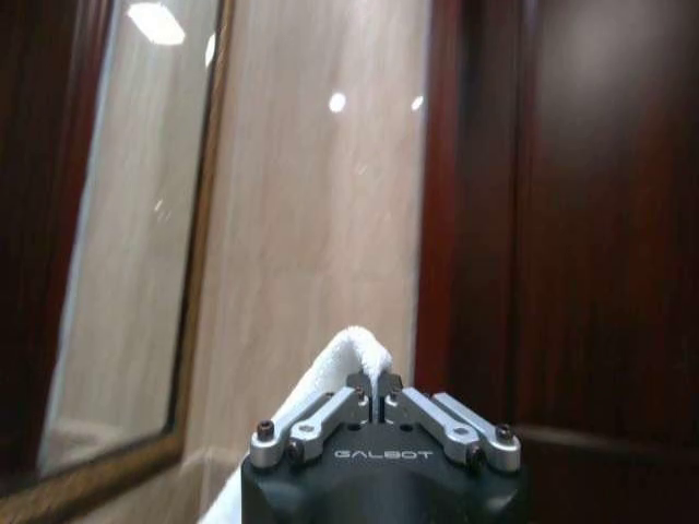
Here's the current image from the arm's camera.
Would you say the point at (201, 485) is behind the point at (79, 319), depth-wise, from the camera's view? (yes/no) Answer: No.
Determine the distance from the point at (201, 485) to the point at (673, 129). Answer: Around 106.8 cm.
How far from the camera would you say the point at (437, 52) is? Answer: Around 68.9 cm.
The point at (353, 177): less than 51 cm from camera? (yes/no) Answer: No.
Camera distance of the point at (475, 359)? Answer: Around 73.1 cm.
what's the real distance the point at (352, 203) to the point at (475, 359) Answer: Around 35.0 cm.
